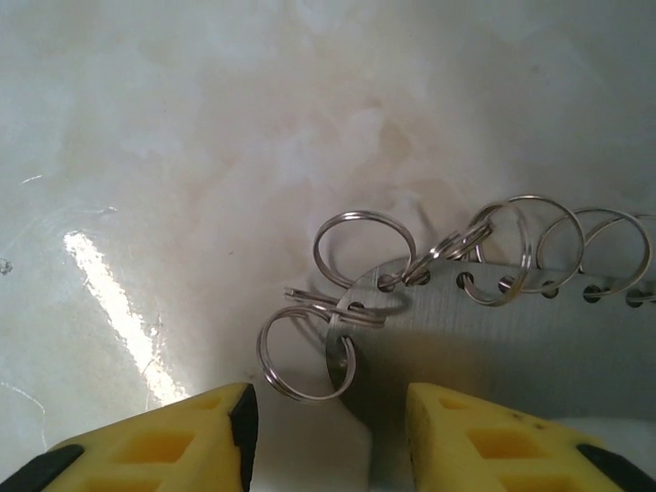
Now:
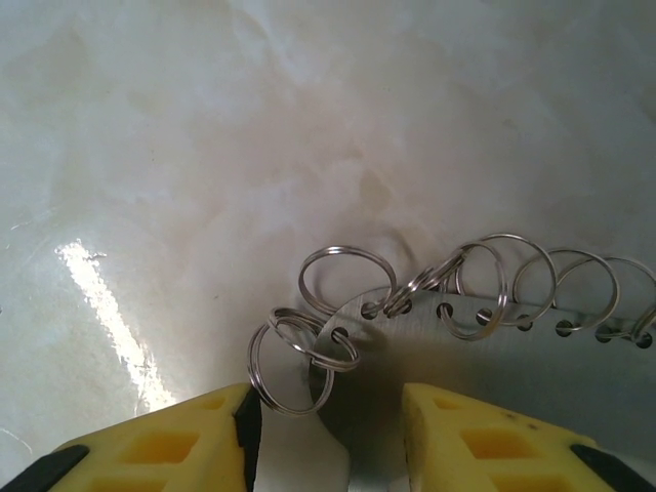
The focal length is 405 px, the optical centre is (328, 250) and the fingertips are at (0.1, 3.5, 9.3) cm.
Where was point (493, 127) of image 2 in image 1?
[519, 76]
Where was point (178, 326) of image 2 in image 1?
[193, 282]
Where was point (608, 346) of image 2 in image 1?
[639, 311]
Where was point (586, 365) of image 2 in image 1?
[616, 332]
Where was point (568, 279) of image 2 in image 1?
[596, 240]
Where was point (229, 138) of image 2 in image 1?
[243, 88]
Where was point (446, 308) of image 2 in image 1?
[467, 276]
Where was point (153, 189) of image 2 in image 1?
[164, 140]
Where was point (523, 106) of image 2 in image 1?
[550, 52]
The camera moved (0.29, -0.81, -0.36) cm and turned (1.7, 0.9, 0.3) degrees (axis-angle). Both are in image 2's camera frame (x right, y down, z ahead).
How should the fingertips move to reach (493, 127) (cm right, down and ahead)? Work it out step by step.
Match in image 1: (519, 76)
Lens distortion: small
With the camera's turn undone = (519, 76) rotated by (-1.7, -0.9, -0.3) degrees = (508, 90)
Shift in y = 90 − 127 = -37 px
Pixels from centre = 90 − 250 = -160 px
Depth = (focal length × move down − pixels from centre × move ahead) / shift = (405 × (-0.81) − (-160) × (-0.36)) / (-37) = (-328.05 − 57.6) / (-37) = -385.65 / (-37) = 10.4 cm
Right of the camera = (x − centre x) × depth / focal length = (493 − 328) × 10.4 / 405 = 4.2 cm
Down from the camera = (y − centre y) × depth / focal length = (127 − 250) × 10.4 / 405 = -3.2 cm
From the fingertips = (right, down, depth) − fingertips = (4.2, -3.2, 10.4) − (0.1, 3.5, 9.3) = (4.1, -6.7, 1.1) cm
Between the fingers? no
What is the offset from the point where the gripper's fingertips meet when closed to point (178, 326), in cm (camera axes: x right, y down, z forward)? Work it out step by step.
Match in image 1: (193, 282)
Lens distortion: small
With the camera's turn undone = (193, 282) rotated by (-1.7, -0.9, -0.3) degrees = (186, 295)
Shift in y = 295 − 326 = -31 px
Pixels from centre = 295 − 250 = 45 px
Depth = (focal length × move down − pixels from centre × move ahead) / shift = (405 × (-0.81) − 45 × (-0.36)) / (-31) = (-328.05 − (-16.2)) / (-31) = -311.85 / (-31) = 10.1 cm
Right of the camera = (x − centre x) × depth / focal length = (178 − 328) × 10.1 / 405 = -3.7 cm
Down from the camera = (y − centre y) × depth / focal length = (326 − 250) × 10.1 / 405 = 1.9 cm
From the fingertips = (right, down, depth) − fingertips = (-3.7, 1.9, 10.1) − (0.1, 3.5, 9.3) = (-3.8, -1.6, 0.8) cm
Between the fingers? maybe
